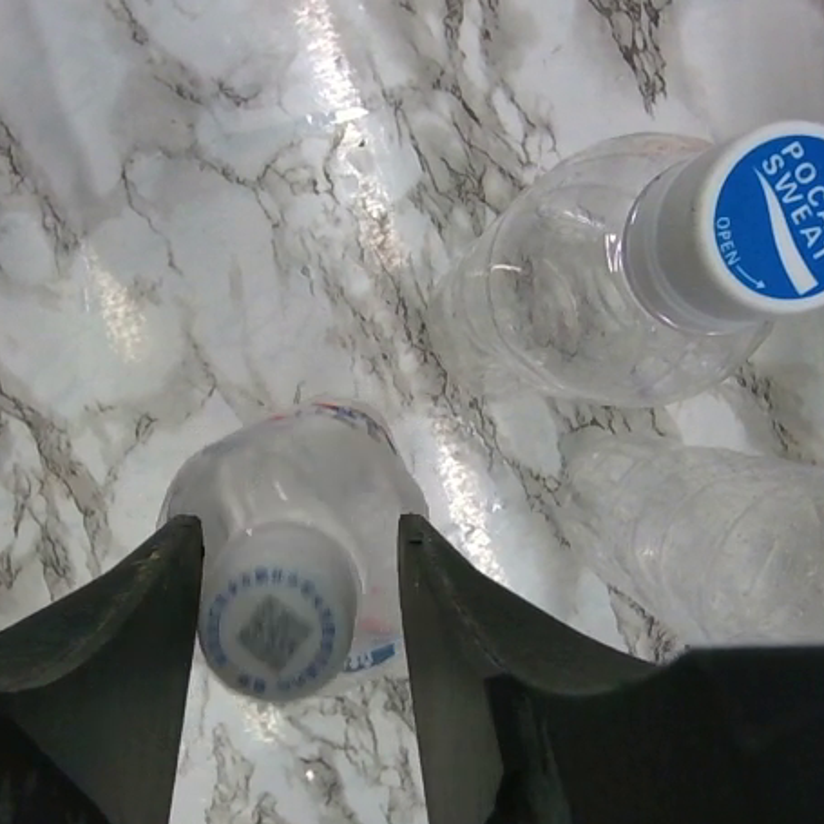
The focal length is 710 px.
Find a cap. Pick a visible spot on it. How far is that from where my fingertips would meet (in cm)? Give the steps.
Where the fingertips would meet: pixel (298, 532), depth ~ 14.9 cm
Cap: pixel (754, 230), depth ~ 10.7 cm
Ahead = object depth - fingertip depth = 10.7 - 14.9 = -4.2 cm
Right of the fingertips ~ 7.1 cm
Down from the fingertips ~ -5.1 cm
Straight-line distance = sqrt(ahead**2 + right**2 + down**2) = sqrt((-4.2)**2 + 7.1**2 + (-5.1)**2) = 9.7 cm
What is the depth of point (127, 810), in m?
0.092
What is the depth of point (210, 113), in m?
0.312
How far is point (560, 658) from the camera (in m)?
0.075
